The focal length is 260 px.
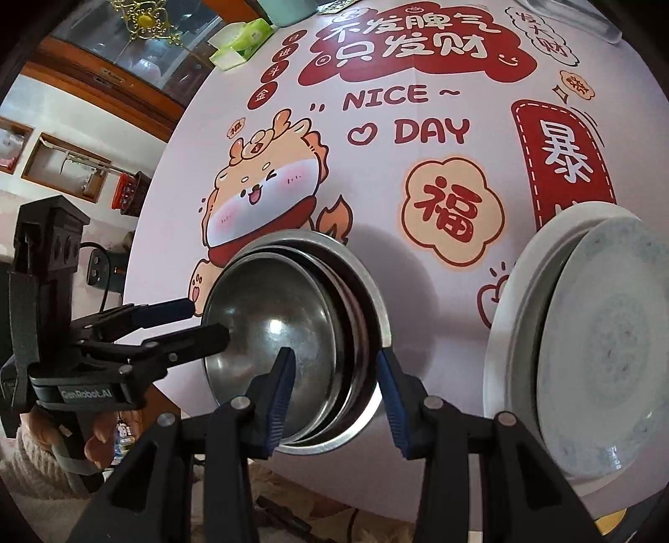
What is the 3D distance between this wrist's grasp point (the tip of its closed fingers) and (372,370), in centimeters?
2.0

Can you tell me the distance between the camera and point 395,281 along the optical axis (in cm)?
18.4

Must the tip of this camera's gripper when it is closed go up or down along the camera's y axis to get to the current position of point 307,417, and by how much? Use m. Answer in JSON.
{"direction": "down", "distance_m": 0.030}

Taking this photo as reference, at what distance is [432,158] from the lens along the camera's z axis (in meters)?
0.183

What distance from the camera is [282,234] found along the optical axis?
0.554 feet

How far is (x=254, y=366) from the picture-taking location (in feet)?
0.477

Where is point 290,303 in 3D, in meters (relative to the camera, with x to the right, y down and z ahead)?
(-0.024, 0.009, 0.137)

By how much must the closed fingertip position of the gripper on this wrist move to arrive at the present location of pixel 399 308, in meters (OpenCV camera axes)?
(0.045, -0.021, 0.051)

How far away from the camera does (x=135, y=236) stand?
0.412 metres

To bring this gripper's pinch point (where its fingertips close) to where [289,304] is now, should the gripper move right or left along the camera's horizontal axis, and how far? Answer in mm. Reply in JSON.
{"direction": "left", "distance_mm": 26}

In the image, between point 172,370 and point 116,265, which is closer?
point 172,370

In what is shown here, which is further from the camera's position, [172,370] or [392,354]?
[172,370]

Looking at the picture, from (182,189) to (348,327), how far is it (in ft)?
1.263

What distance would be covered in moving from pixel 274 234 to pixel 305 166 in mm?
106

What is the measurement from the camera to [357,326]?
0.124 meters

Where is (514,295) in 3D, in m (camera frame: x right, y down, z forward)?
(0.112, 0.005, 0.131)

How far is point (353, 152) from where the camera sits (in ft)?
0.706

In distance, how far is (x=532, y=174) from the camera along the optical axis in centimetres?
14.6

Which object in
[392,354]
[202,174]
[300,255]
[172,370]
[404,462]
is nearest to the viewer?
[392,354]

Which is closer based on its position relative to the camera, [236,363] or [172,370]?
[236,363]

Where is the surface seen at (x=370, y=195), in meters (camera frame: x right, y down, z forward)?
(0.029, -0.077, 0.202)

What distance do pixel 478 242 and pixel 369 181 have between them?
10.4 cm

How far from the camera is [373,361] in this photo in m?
0.130

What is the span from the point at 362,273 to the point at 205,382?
9.19 inches

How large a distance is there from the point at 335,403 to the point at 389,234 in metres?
0.130

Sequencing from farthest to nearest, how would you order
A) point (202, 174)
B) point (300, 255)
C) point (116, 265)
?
point (116, 265), point (202, 174), point (300, 255)

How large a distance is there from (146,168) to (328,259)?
5.879 ft
